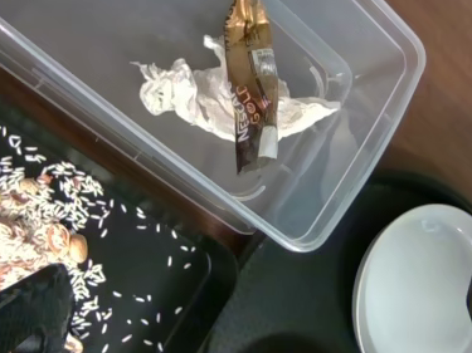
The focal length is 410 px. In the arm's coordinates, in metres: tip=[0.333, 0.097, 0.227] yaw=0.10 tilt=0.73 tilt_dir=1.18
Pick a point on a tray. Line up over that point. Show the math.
Tray: pixel (168, 266)
Where the gripper would land: (151, 233)
Gap right in the picture ≈ 0.014 m
Gap up in the picture ≈ -0.025 m
Picture right, in the arm's axes = (cos(yaw), sin(yaw)) = (cos(0.10), sin(0.10)) = (0.995, 0.100)
Picture up, in the arm's axes = (-sin(yaw), cos(yaw)) = (-0.100, 0.995)
Move = gap right × picture right + gap up × picture up = 0.014 × (0.995, 0.100) + (-0.025) × (-0.100, 0.995) = (0.016, -0.023) m
New position = tip + move = (0.333, 0.097) + (0.016, -0.023) = (0.349, 0.074) m
Distance to move = √(0.016² + (-0.023)²) = 0.028 m
Lined up already (within 0.02 m)? 0.028 ≥ 0.02, so no
